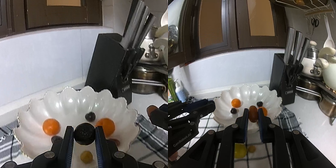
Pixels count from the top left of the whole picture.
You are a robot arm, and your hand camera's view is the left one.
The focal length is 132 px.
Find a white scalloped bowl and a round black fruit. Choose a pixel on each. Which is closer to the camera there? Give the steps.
White scalloped bowl: pixel (64, 105), depth ≈ 39.7 cm
Round black fruit: pixel (84, 136), depth ≈ 11.9 cm
Compare the depths: 11.9 < 39.7
Closer to the camera: round black fruit
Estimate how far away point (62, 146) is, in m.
0.090
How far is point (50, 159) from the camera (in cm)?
7.2
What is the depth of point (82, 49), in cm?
46.9
